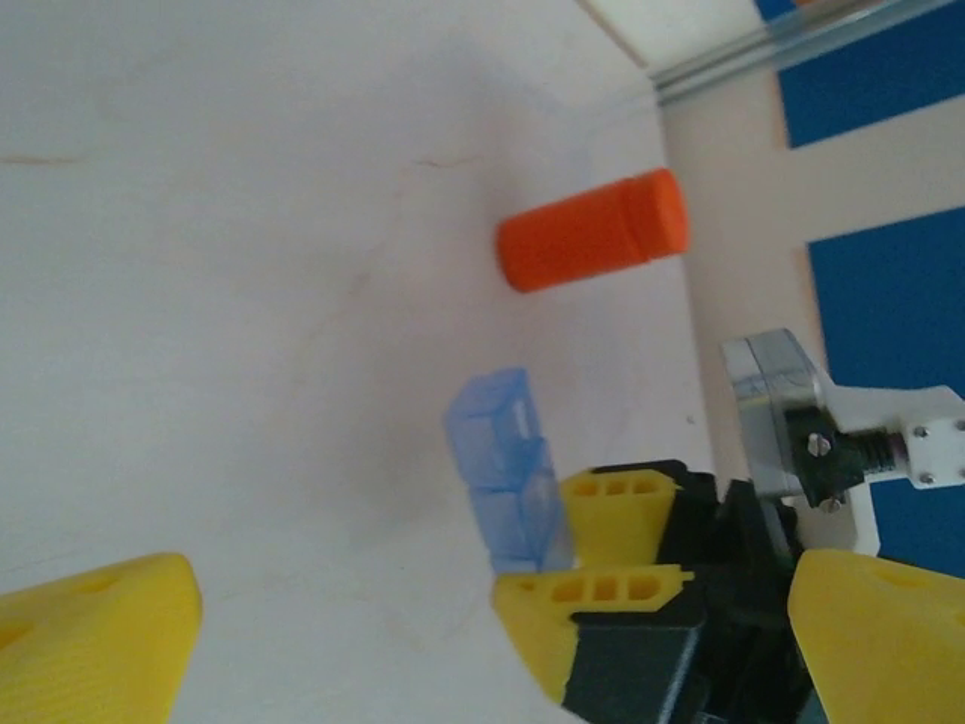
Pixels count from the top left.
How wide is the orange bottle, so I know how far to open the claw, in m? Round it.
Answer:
0.05
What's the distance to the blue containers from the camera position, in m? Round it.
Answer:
0.19
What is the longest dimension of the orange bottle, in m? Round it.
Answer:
0.12
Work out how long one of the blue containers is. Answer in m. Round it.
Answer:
0.07
